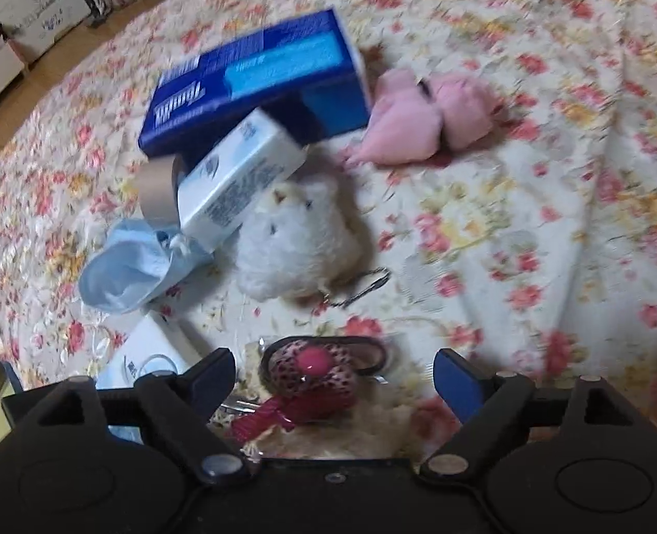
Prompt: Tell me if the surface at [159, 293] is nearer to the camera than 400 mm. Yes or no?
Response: yes

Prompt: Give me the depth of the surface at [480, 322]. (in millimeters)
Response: about 173 mm

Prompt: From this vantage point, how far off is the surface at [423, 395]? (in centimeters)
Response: about 16.7 cm

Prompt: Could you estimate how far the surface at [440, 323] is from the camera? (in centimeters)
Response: about 17.9 cm

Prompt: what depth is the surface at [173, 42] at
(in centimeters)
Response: about 36.3 cm

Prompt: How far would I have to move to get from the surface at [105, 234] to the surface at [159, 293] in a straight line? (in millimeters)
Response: about 113 mm

